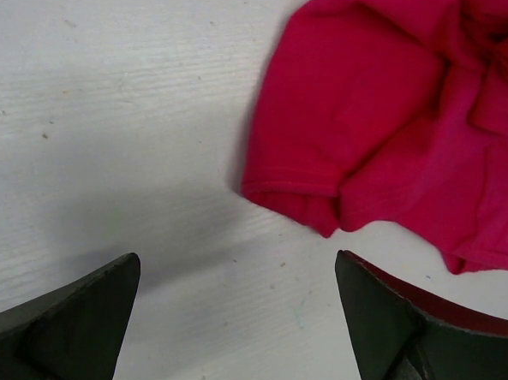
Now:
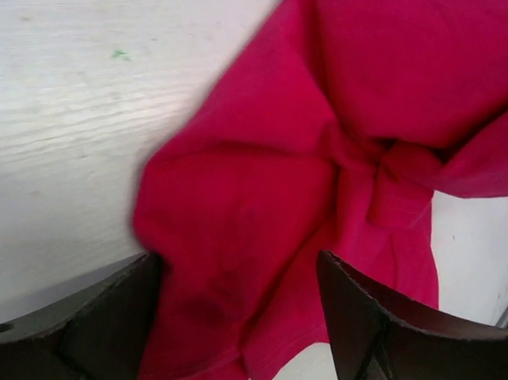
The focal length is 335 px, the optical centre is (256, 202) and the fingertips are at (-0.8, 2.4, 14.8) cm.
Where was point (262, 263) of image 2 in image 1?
[364, 135]
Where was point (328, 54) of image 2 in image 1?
out of view
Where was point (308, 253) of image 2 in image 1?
[404, 137]
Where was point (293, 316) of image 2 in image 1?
[388, 173]
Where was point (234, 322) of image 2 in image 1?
[336, 164]
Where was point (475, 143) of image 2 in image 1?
out of view
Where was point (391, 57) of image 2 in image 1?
out of view
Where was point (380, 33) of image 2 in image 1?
out of view
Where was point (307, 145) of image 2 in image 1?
[425, 28]
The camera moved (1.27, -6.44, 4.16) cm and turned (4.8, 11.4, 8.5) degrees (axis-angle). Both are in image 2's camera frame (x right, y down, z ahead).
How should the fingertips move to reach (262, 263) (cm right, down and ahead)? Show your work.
In image 1: (364, 135)
Lens distortion: small
Without the rotation = (364, 135) rotated by (-4.8, -11.4, -8.5) degrees = (285, 156)
Shift in y = 156 - 263 = -107 px
Pixels from centre = 156 - 202 = -46 px
Depth = (focal length * move down - pixels from centre * move ahead) / shift = (335 * (-6.44) - (-46) * 4.16) / (-107) = (-2157.4 - (-191.36)) / (-107) = -1966.04 / (-107) = 18.4 cm
Right of the camera = (x - centre x) * depth / focal length = (262 - 256) * 18.4 / 335 = 0.3 cm
Down from the camera = (y - centre y) * depth / focal length = (263 - 202) * 18.4 / 335 = 3.4 cm
Offset = (right, down, depth) - fingertips = (0.3, 3.4, 18.4) - (-0.8, 2.4, 14.8) = (1.1, 1.0, 3.6) cm
If I closed now, would that point be between the fingertips? no
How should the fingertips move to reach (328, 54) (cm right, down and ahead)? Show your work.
In image 1: out of view, so can't triangulate
Depth: about 17.6 cm
Right of the camera = (x - centre x) * depth / focal length = (328 - 256) * 17.6 / 335 = 3.8 cm
Down from the camera = (y - centre y) * depth / focal length = (54 - 202) * 17.6 / 335 = -7.8 cm
Offset = (right, down, depth) - fingertips = (3.8, -7.8, 17.6) - (-0.8, 2.4, 14.8) = (4.6, -10.2, 2.8) cm
If I closed now, would that point be between the fingertips? no
